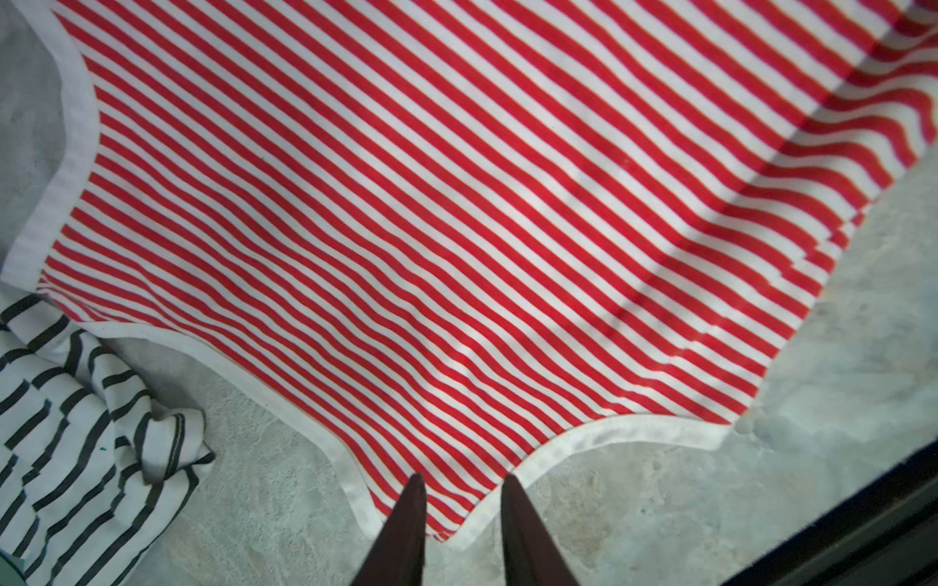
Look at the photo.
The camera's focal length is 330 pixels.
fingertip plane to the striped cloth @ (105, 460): 8 centimetres
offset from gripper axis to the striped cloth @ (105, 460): left 22 centimetres; down 8 centimetres
